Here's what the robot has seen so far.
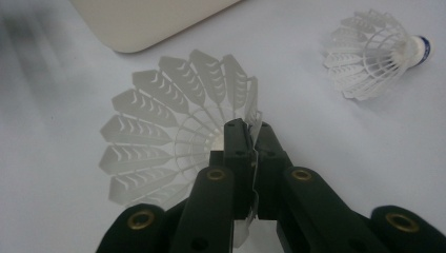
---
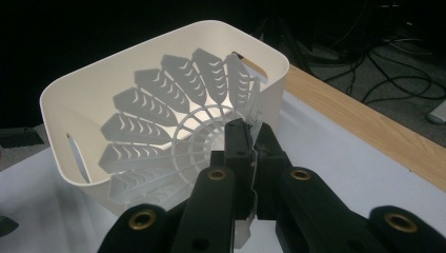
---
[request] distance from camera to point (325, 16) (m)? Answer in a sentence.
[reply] Looking through the camera, point (325, 16) is about 1.303m away.
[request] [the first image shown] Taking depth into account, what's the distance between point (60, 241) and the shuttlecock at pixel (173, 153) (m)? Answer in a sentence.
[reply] The Euclidean distance from point (60, 241) to the shuttlecock at pixel (173, 153) measures 0.094m.
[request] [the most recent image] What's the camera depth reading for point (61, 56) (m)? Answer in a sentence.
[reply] Seen from the camera, point (61, 56) lies at a depth of 1.015m.
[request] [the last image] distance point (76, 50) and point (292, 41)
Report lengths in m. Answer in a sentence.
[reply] distance from point (76, 50) to point (292, 41) is roughly 1.167m
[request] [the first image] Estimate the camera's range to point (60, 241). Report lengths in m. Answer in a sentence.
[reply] From where the picture was taken, point (60, 241) is about 0.151m away.
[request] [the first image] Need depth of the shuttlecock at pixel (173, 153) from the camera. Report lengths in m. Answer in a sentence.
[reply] The shuttlecock at pixel (173, 153) has a depth from the camera of 0.165m.
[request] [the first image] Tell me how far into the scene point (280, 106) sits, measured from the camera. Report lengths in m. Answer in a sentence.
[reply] The estimated depth of point (280, 106) from the camera is 0.189m.
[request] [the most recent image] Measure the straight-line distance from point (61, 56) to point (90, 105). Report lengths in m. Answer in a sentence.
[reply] The Euclidean distance from point (61, 56) to point (90, 105) measures 0.922m.
